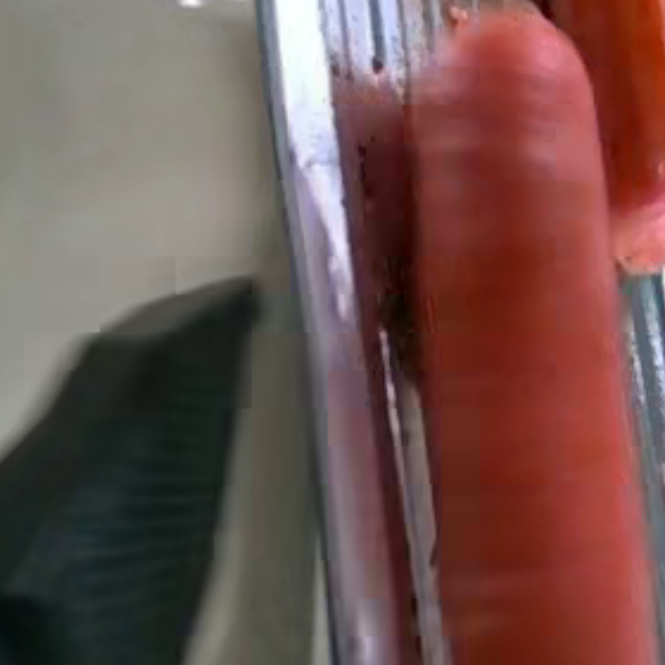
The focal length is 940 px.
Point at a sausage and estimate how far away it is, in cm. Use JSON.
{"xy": [545, 585], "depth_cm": 7.6}
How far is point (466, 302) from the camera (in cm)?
8.3
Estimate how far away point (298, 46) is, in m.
0.09
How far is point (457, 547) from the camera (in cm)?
7.9
